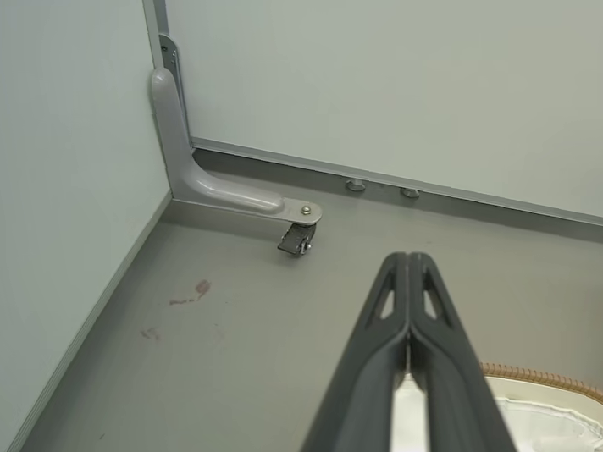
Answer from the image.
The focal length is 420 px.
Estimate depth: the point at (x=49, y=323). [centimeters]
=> Around 42.4 cm
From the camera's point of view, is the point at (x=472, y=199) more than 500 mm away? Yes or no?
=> Yes
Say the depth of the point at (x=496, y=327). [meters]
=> Around 0.590 m
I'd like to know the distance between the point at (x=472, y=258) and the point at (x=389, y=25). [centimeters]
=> Around 39.8 cm
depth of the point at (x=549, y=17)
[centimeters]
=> Around 49.2 cm
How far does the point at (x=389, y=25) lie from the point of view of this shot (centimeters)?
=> Around 54.7 cm
